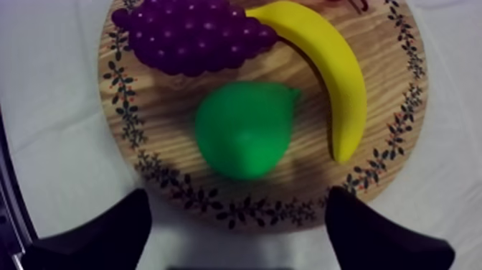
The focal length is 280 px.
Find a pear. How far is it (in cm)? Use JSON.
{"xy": [244, 112], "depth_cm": 16.3}
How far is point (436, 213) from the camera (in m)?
0.23
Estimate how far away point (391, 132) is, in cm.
21.7
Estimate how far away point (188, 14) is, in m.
0.17
